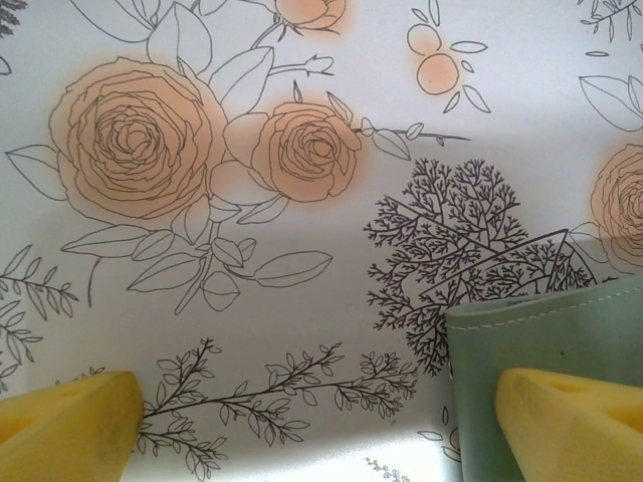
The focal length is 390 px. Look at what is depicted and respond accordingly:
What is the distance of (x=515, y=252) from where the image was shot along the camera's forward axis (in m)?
0.112

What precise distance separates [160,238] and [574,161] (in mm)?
119

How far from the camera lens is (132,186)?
0.094m

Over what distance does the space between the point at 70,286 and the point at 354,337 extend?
7.1 centimetres

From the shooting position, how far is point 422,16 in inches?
4.21

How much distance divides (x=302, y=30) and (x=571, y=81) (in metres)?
0.081

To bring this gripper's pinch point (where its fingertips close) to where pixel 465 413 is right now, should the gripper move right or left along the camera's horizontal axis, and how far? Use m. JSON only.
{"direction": "right", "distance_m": 0.034}

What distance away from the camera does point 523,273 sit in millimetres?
113

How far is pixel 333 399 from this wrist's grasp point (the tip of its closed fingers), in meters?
0.012

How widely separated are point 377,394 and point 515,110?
8.9 centimetres

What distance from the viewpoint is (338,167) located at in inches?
4.06

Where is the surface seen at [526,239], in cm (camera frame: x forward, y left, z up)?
(11.3, -5.9, 0.1)

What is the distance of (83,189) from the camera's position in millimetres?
92

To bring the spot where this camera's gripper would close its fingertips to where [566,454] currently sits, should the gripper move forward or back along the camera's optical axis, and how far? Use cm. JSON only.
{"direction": "back", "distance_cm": 2.0}

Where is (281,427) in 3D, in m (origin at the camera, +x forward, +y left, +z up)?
(0.101, 0.011, -0.048)

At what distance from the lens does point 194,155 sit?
97 millimetres

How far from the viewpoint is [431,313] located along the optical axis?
4.25 inches

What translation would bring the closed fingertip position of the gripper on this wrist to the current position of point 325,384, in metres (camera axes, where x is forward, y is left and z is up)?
(0.009, 0.002, -0.003)

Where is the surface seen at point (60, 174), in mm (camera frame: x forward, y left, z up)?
(92, 62, 16)

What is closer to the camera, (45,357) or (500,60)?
(45,357)

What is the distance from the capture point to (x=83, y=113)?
0.092 m

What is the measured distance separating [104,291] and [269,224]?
0.043 metres

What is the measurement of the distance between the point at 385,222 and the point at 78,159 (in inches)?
3.04
